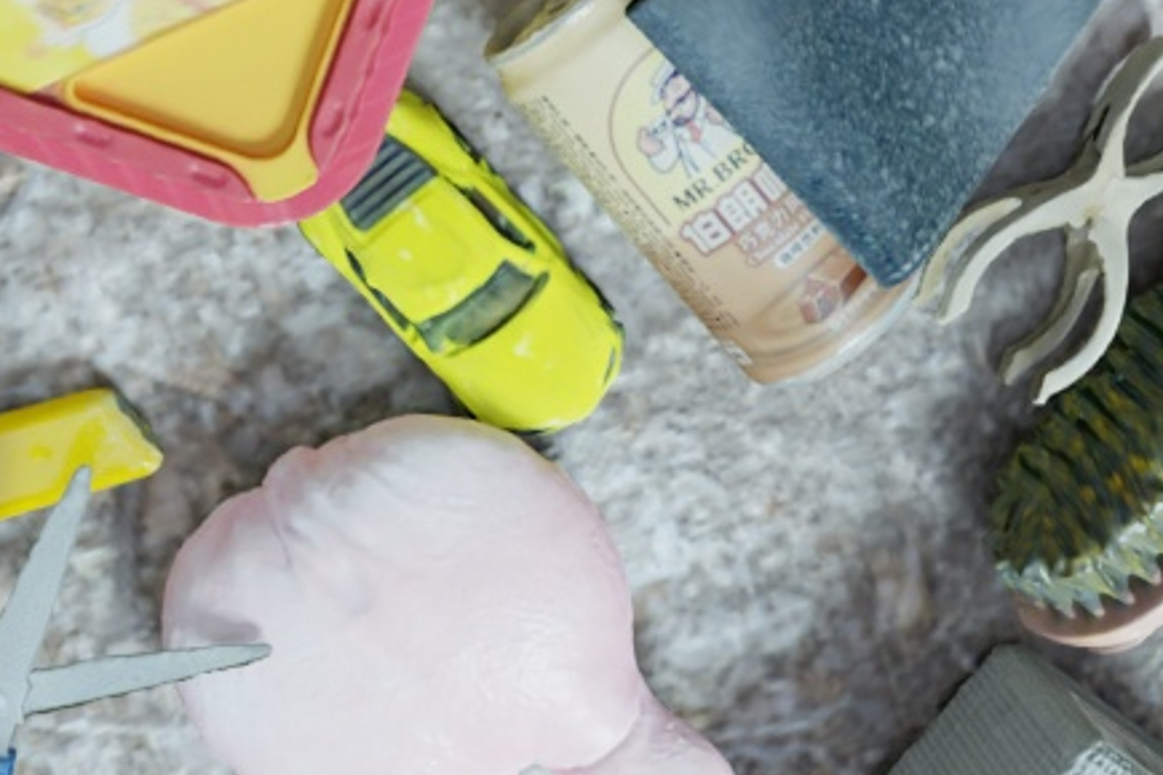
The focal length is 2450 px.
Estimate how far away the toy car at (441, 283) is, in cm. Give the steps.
Edges: (368, 170), (593, 410)
True size: about 8.5 cm
Apparent size = sqrt((593 - 368)^2 + (410 - 170)^2) = 329 px
Depth = focal length * true size / apparent size = 2450 * 8.5 / 329 = 63.3 cm
